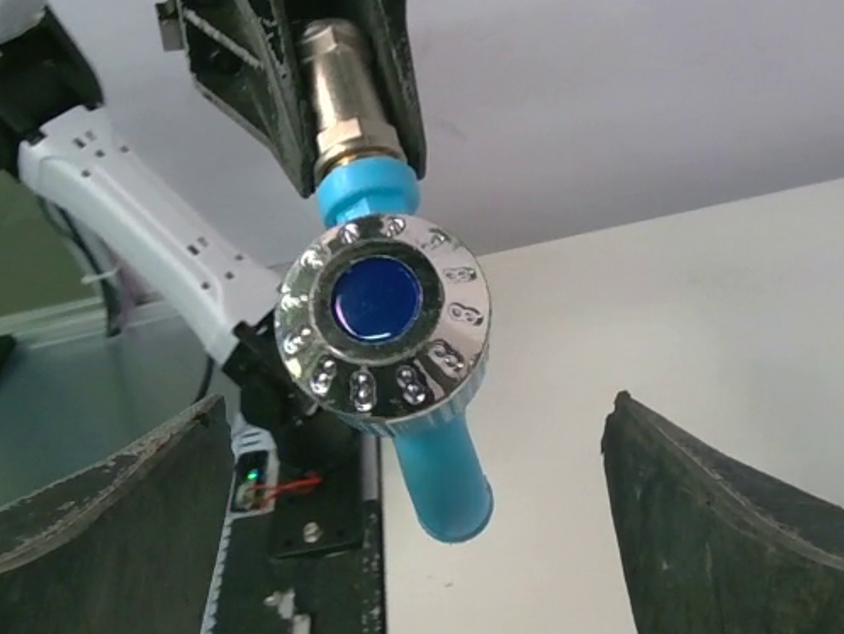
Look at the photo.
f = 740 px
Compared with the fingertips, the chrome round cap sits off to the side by 0.6 centimetres left.
